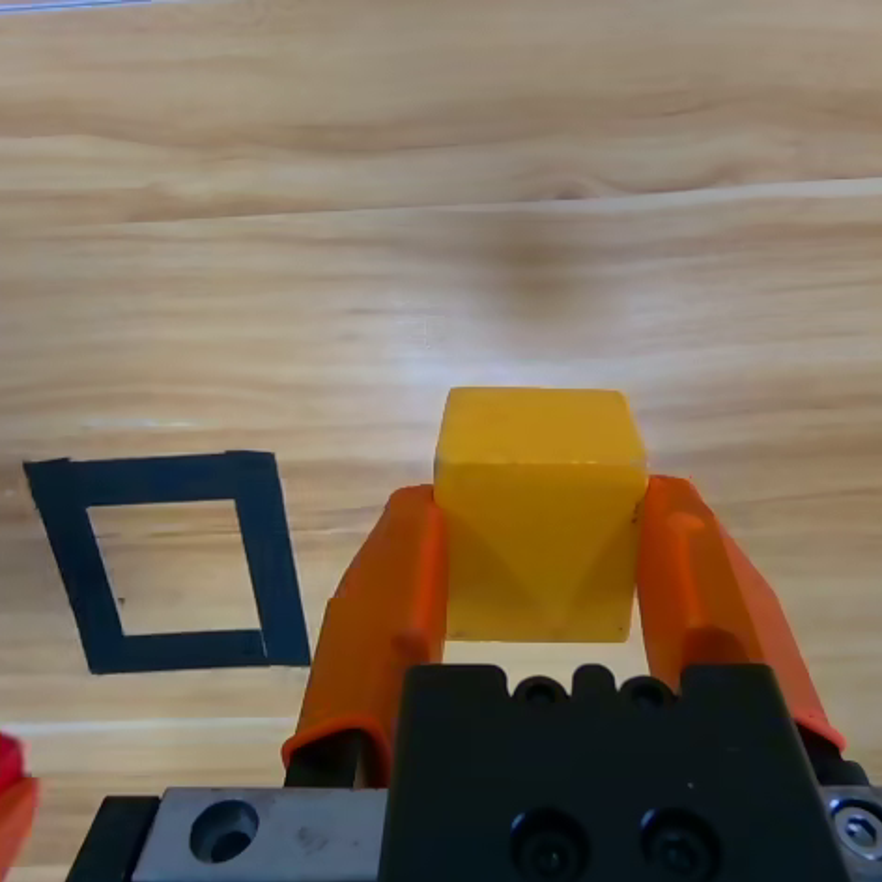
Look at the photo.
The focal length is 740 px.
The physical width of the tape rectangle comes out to 102 mm.
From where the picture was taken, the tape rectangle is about 304 mm away.
